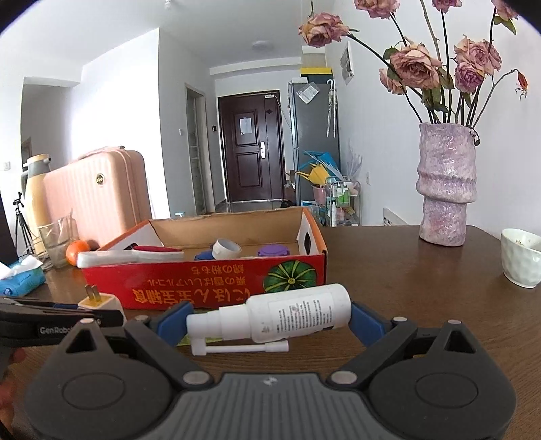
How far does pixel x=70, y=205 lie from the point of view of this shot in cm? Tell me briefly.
Approximately 47.3 centimeters.
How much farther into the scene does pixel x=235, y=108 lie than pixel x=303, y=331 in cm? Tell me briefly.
408.0 centimeters farther.
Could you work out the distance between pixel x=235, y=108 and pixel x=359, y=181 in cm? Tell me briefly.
Roughly 333.9 centimeters.
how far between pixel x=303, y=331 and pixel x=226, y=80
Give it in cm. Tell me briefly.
It comes to 502.7 centimeters.
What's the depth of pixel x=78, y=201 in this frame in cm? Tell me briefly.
Somewhere near 47.0 centimeters.
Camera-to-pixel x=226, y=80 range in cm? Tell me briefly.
Pixel x=226, y=80 sits about 396.3 centimeters away.
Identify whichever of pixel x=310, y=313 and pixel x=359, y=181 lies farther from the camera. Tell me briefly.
Pixel x=359, y=181 is the farther one.
